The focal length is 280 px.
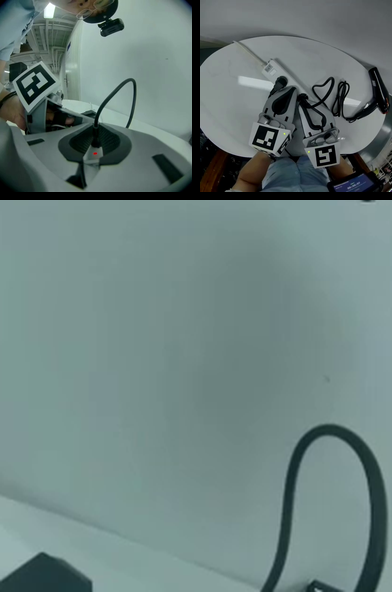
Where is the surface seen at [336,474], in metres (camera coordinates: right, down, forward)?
(0.159, 0.079, 0.301)

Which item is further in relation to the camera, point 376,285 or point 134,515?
point 376,285

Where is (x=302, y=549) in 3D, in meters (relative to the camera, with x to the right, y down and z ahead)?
(0.132, 0.172, 0.296)

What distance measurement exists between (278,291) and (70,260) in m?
0.171

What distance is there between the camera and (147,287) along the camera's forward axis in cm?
22.3

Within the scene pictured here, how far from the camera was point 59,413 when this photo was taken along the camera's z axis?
205mm

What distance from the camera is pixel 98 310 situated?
8.33 inches

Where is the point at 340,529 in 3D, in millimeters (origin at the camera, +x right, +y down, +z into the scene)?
(181, 149, 307)

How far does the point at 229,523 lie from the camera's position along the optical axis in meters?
0.258

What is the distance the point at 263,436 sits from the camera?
26.4 cm

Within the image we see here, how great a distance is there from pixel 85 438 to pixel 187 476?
0.093 m

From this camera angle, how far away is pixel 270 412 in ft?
0.869

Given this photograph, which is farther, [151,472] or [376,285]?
[376,285]

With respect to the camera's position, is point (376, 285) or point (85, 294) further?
point (376, 285)

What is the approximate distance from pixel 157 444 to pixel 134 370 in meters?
0.062

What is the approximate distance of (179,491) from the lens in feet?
0.788

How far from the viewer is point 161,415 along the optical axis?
0.231 m

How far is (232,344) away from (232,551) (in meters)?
0.200

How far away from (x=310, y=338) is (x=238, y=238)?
108 millimetres

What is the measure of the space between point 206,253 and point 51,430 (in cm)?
18.8

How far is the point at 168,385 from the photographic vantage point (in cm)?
23.2
